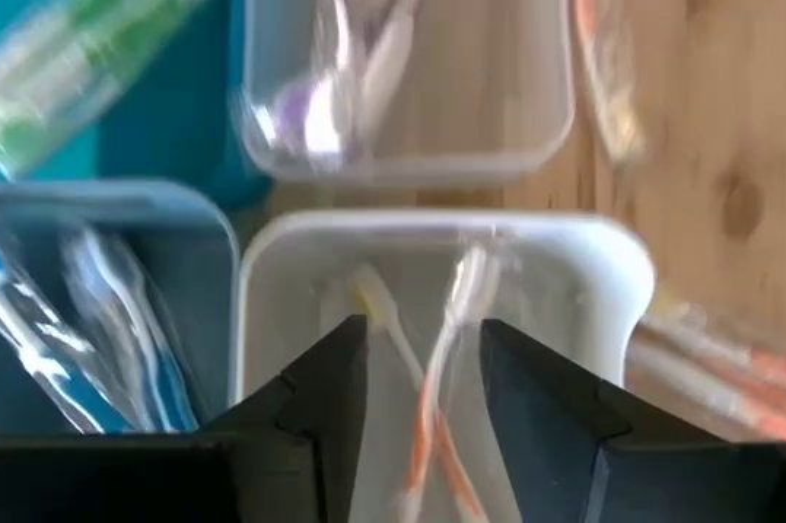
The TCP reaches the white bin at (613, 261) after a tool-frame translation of 6.9cm to the right, 0.1cm up and 5.5cm forward.
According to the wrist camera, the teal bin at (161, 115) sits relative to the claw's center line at 4.5cm up.
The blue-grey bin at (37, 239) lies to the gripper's left.
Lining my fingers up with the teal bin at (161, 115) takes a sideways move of 12.4cm to the left.
